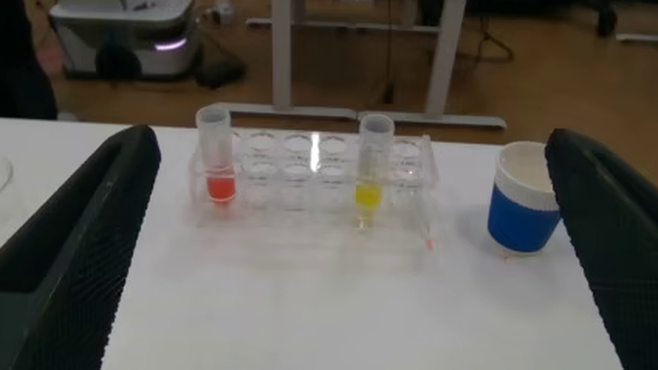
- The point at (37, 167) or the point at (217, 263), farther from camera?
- the point at (37, 167)
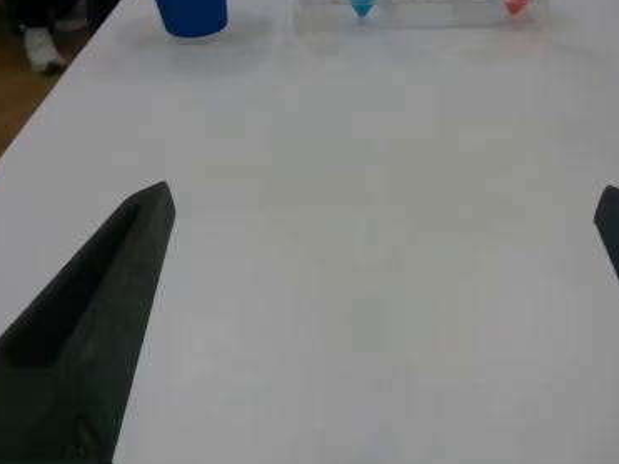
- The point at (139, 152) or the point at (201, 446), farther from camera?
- the point at (139, 152)
